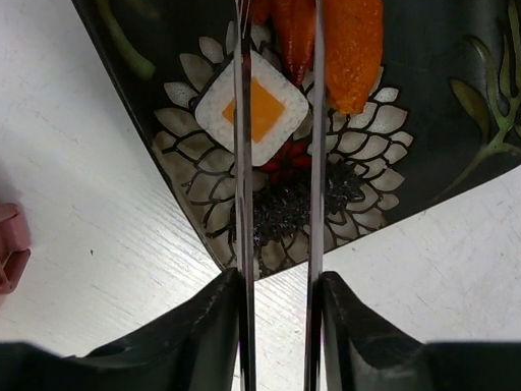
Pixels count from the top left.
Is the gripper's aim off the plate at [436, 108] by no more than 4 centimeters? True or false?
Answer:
false
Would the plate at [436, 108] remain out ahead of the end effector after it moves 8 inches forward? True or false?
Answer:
false
